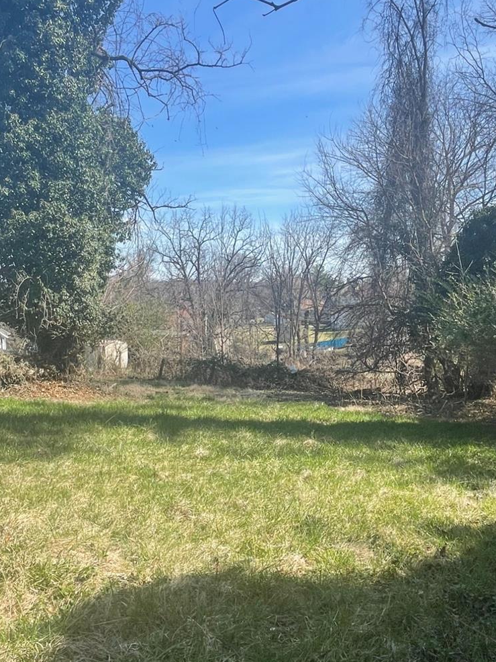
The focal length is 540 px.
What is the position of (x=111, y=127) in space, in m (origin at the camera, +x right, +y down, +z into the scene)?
(-3.23, -4.78, 13.59)

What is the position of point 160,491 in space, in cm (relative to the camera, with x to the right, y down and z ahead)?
(-79, 146, 477)

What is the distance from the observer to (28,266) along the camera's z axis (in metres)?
12.0

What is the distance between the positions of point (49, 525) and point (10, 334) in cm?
984

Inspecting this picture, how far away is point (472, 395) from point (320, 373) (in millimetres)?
5258

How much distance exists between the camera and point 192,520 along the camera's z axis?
4126mm

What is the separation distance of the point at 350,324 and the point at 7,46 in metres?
10.0

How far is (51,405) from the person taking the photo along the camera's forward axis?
9360 mm

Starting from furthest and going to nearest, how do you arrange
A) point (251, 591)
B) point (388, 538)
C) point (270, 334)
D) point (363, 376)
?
point (270, 334), point (363, 376), point (388, 538), point (251, 591)

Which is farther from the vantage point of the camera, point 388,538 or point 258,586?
point 388,538

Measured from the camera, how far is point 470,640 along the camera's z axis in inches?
99.5

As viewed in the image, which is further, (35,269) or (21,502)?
(35,269)

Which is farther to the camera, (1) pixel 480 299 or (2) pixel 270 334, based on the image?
(2) pixel 270 334

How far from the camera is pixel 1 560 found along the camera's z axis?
3.27 meters

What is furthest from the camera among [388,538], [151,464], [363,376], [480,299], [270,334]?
[270,334]

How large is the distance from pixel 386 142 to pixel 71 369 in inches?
445

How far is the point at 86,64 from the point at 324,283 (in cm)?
931

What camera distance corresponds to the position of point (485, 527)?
13.3 feet

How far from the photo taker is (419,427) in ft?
29.1

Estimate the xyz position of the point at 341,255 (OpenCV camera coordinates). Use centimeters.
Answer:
(298, -234, 1732)

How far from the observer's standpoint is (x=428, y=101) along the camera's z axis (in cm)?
1670

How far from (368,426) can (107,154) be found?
908 cm

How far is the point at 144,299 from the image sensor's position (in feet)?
64.1
